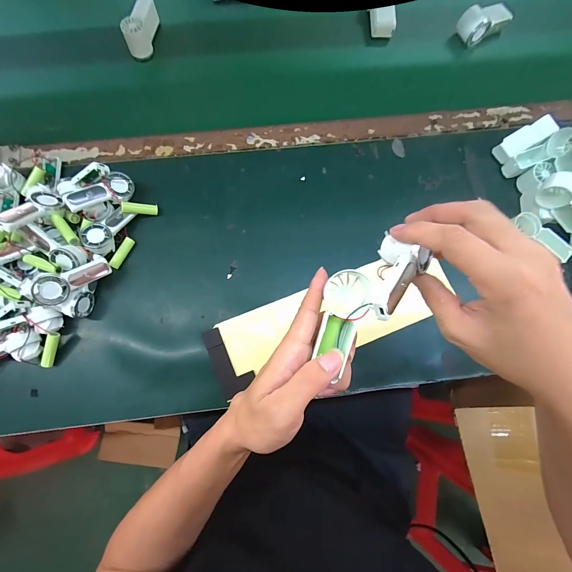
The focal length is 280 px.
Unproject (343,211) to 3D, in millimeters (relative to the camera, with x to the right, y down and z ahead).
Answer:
(88, -113, 450)

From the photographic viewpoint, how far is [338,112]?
24.84 inches

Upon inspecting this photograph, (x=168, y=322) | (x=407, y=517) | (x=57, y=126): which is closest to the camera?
(x=168, y=322)

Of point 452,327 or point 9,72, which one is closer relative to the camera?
point 452,327

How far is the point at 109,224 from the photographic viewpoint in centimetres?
40.7

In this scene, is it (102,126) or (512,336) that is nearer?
(512,336)

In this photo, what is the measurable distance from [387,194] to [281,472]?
0.446 metres

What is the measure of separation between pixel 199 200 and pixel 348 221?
0.236 meters

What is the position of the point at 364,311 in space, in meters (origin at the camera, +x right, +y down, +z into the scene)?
(0.061, 0.021, 0.224)

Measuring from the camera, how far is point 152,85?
1.788ft

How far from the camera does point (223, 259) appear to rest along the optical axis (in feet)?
1.422

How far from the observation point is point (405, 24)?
21.77 inches

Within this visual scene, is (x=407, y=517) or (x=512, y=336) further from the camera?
(x=407, y=517)

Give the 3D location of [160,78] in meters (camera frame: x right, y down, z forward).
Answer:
(-0.238, -0.388, 0.544)

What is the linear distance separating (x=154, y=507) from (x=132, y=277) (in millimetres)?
302

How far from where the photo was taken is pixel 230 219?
1.486 ft

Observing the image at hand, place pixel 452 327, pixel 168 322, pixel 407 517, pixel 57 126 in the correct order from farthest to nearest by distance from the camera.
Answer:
pixel 57 126 > pixel 407 517 > pixel 168 322 > pixel 452 327

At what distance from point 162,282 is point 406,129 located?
477 millimetres

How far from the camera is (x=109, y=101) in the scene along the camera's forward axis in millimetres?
531

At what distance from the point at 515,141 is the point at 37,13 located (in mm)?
923

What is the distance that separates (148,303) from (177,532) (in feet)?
0.938

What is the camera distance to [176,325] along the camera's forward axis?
40.2 centimetres

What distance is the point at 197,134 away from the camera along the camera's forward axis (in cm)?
48.3
